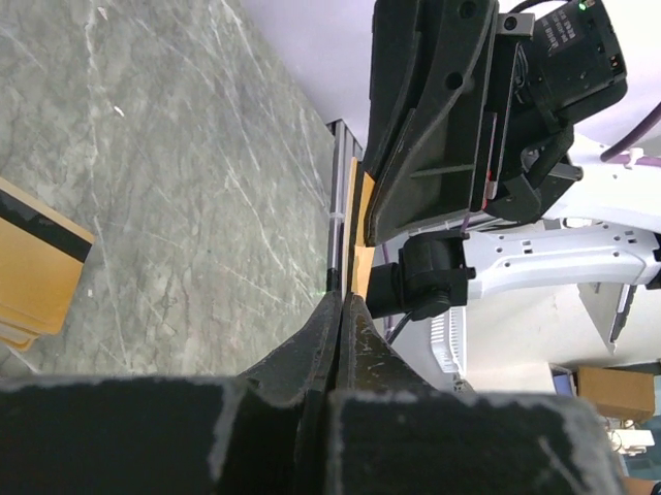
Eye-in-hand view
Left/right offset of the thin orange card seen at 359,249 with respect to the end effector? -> Right: 4 mm.
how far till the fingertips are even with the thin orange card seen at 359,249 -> About 28 mm.
